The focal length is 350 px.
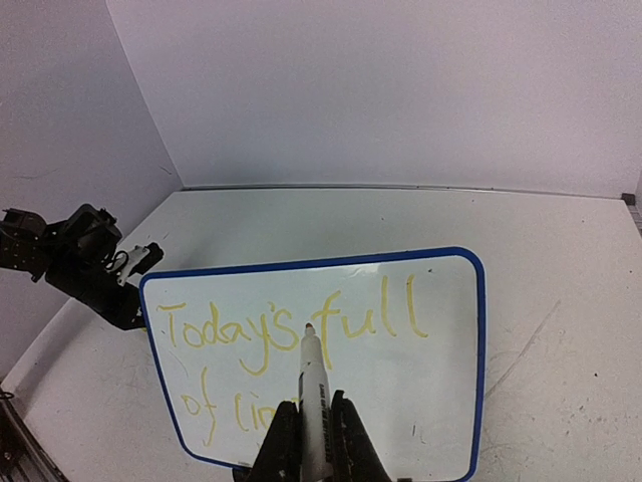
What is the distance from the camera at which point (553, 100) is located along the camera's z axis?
46.3 centimetres

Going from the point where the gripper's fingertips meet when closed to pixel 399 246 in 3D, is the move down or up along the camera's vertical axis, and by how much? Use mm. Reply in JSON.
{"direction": "up", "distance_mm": 44}

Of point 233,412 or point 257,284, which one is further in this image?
point 233,412

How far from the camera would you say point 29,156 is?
58.2 cm

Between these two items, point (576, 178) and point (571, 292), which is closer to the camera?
point (571, 292)

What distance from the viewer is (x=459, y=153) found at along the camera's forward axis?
1.996 feet

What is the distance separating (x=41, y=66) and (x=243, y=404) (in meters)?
0.84

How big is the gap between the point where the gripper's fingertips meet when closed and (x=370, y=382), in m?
0.17

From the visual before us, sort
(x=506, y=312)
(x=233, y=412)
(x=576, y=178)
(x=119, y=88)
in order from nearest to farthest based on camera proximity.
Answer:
(x=233, y=412)
(x=506, y=312)
(x=576, y=178)
(x=119, y=88)

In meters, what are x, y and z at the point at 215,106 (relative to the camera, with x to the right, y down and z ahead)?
(-0.238, -0.328, 0.774)

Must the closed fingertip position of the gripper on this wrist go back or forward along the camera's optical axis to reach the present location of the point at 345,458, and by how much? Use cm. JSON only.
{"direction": "back", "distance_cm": 2.9}

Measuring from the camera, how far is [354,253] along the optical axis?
1.807 ft

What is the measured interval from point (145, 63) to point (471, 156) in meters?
0.83

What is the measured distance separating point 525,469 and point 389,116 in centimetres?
60.0

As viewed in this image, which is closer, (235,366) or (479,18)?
(235,366)

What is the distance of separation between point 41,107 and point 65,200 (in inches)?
9.17

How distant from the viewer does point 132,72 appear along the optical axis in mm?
799

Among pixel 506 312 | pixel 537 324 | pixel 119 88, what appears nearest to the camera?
pixel 537 324

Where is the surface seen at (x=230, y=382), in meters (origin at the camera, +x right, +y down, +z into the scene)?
(-0.074, 0.124, 0.285)

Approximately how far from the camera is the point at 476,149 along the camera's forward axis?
58.8 cm

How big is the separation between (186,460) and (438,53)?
70.7 cm

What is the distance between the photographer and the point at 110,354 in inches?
19.70

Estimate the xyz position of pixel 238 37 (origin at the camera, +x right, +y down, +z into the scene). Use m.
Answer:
(-0.157, -0.428, 0.628)

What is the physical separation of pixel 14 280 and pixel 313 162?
73.0 cm

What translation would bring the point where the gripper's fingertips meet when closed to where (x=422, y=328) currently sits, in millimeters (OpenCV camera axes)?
(76, 11, 140)

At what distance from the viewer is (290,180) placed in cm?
82.7

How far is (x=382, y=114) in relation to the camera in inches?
24.65
